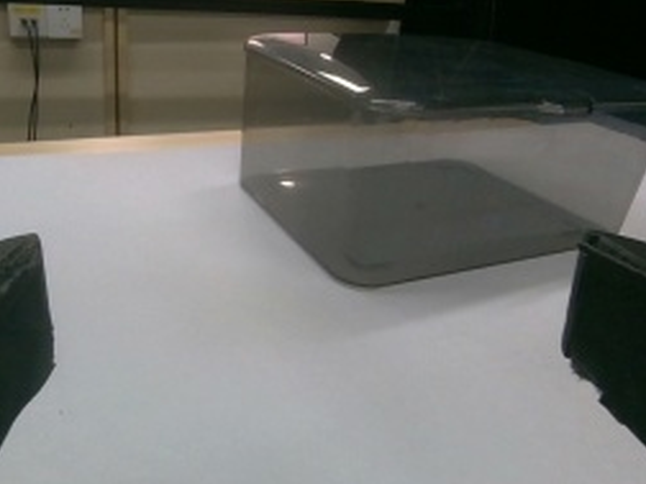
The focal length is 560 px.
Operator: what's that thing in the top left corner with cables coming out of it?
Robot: it's a white wall socket with dark cables plugged in.
Operator: Depth ordering question: the spot at pixel (242, 247) in front of the spot at pixel (619, 364) relative to the camera? Write 1 for yes and 0 for no.
Robot: 0
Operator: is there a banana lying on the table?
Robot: no, there's no banana on the table.
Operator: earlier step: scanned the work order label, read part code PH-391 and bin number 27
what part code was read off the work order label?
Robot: the part code was PH-391.
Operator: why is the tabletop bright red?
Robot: it's not red, it's white
Operator: Camera-to-box at pixel (444, 154) range?
Robot: 28.0 centimeters
Operator: How much distance separates the camera from the spot at pixel (408, 19)?
Robot: 145.2 centimeters
Operator: Taking depth into account, what's the distance between the box at pixel (444, 154) and the spot at pixel (242, 247)?
Robot: 12.3 centimeters
